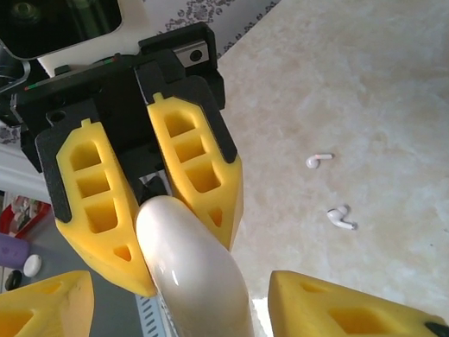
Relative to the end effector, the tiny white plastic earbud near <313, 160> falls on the right.
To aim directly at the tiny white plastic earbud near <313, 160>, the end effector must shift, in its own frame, down.
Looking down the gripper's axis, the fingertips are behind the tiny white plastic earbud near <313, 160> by 33cm.
